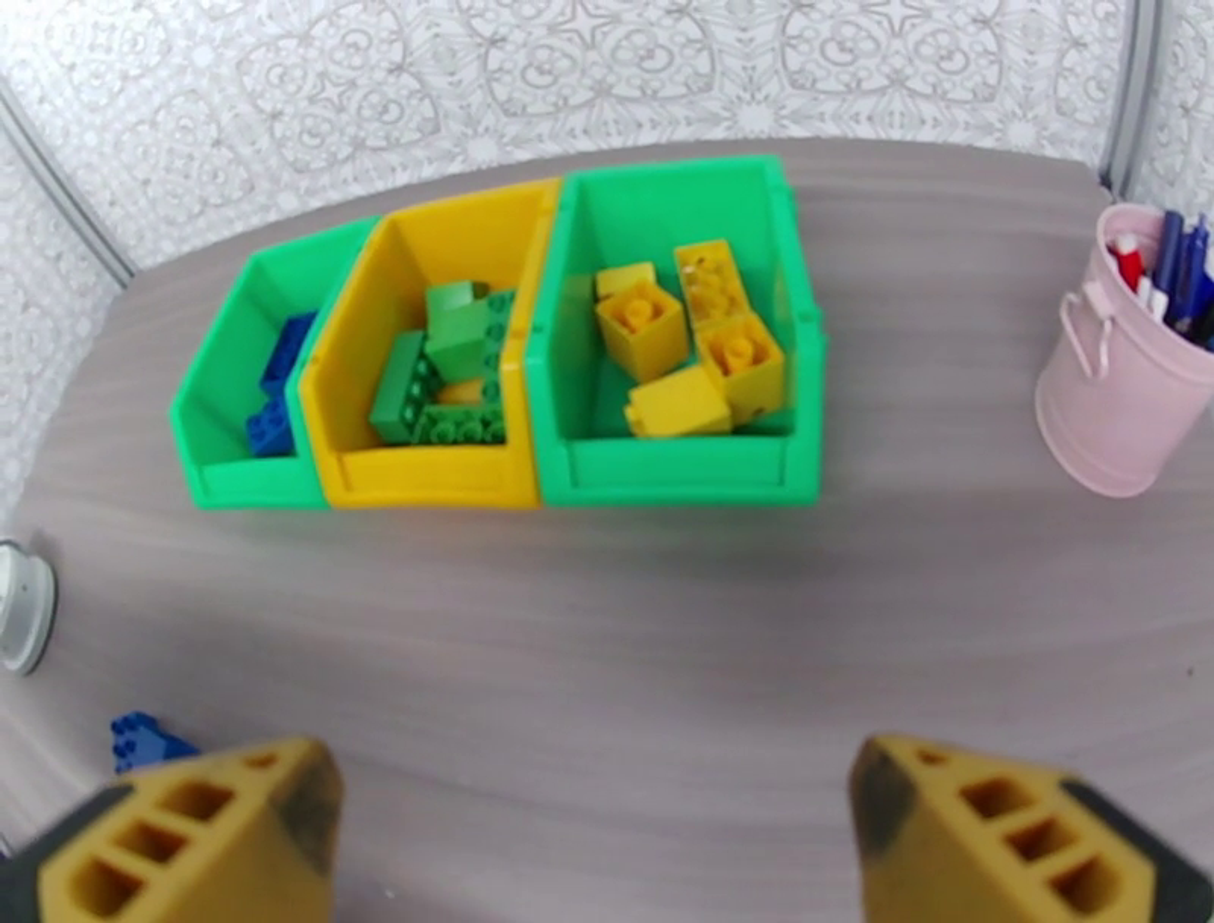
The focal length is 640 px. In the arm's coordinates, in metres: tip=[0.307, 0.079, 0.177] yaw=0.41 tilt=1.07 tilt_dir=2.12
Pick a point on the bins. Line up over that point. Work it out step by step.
Bins: pixel (683, 468)
Going straight down, the gripper lands at: (709, 805)
Error right in the picture ~ 0.004 m
Error up in the picture ~ 0.134 m
Picture right, in the arm's axes = (cos(yaw), sin(yaw)) = (cos(0.41), sin(0.41)) = (0.917, 0.399)
Picture up, in the arm's axes = (-sin(yaw), cos(yaw)) = (-0.399, 0.917)
Move = error right * picture right + error up * picture up = 0.004 * (0.917, 0.399) + 0.134 * (-0.399, 0.917) = (-0.050, 0.124) m
Target = tip + move = (0.307, 0.079) + (-0.050, 0.124) = (0.257, 0.203) m
Length of the move = sqrt((-0.050)**2 + 0.124**2) = 0.134 m
Lined up already (within 0.02 m)? 0.134 >= 0.02, so no
